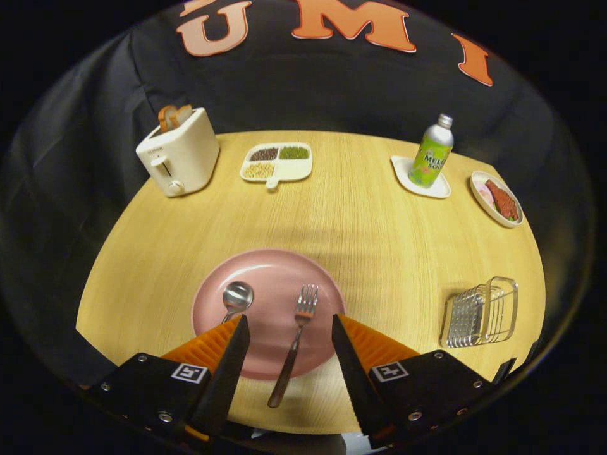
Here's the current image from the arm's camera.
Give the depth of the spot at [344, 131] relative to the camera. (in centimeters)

66.9

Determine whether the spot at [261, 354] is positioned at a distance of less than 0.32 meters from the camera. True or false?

true

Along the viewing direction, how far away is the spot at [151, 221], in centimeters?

39.3

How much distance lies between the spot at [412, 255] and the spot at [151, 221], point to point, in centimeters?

55.4

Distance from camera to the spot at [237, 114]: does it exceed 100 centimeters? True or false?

false

